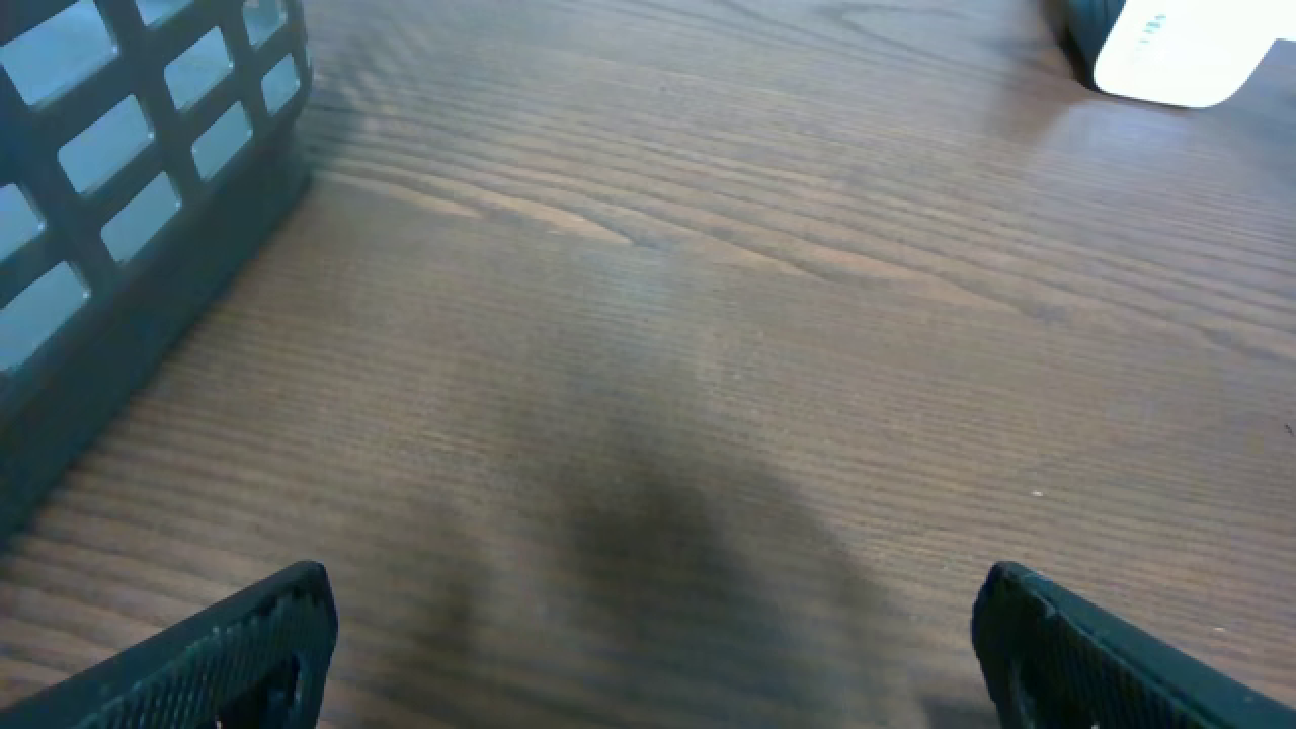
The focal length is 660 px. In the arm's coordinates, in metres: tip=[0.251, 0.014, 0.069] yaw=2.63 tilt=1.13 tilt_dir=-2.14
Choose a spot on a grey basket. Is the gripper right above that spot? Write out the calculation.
Grey basket: at (154, 88)
Going straight down, the gripper lands at: (605, 710)
Offset right in the image ≈ -0.121 m
Offset up in the image ≈ 0.118 m
Image right, in the arm's axes = (cos(yaw), sin(yaw)) = (cos(2.63), sin(2.63)) = (-0.872, 0.490)
Image up, in the arm's axes = (-sin(yaw), cos(yaw)) = (-0.490, -0.872)
Move = offset right × image right + offset up × image up = -0.121 × (-0.872, 0.490) + 0.118 × (-0.490, -0.872) = (0.048, -0.162) m
New position = tip + move = (0.251, 0.014) + (0.048, -0.162) = (0.299, -0.148) m
Length of the move = √(0.048² + (-0.162)²) = 0.169 m
Lined up (within 0.02 m)? 0.169 ≥ 0.02, so no
